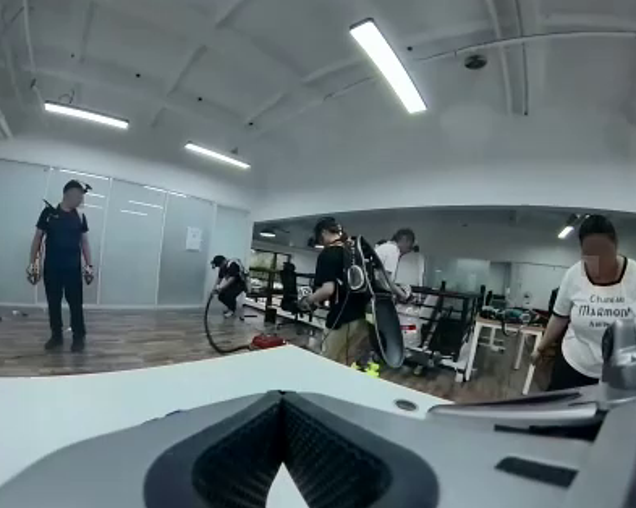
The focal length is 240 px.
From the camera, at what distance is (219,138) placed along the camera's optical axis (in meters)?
4.473

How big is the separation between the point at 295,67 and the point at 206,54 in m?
1.180

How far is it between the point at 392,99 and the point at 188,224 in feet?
13.714

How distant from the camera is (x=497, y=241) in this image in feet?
14.718

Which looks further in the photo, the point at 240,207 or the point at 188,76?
the point at 240,207

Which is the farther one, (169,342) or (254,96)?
(254,96)

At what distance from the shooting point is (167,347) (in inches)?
91.00

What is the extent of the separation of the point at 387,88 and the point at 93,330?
4.957 m

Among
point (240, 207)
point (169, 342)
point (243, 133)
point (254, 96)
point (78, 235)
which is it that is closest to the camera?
point (78, 235)

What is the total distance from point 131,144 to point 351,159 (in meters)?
3.968

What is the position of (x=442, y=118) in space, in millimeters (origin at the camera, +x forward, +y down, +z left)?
(3148, -1899, -1783)

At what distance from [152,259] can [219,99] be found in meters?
3.096

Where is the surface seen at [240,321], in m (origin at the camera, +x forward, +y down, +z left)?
(4.118, 1.209, 1.381)

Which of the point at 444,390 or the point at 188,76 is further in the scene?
the point at 188,76

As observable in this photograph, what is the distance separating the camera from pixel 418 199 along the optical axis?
3353 mm

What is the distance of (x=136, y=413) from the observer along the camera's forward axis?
0.308m

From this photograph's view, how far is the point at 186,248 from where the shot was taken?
4.457m

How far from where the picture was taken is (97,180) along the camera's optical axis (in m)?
3.136

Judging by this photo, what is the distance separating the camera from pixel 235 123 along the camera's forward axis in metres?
4.008

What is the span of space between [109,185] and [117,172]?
282mm

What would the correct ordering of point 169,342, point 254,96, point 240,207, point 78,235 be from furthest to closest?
point 240,207 > point 254,96 > point 169,342 > point 78,235

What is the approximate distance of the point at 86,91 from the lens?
247.8cm

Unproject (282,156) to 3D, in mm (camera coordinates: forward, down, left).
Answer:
(5097, -2129, 725)
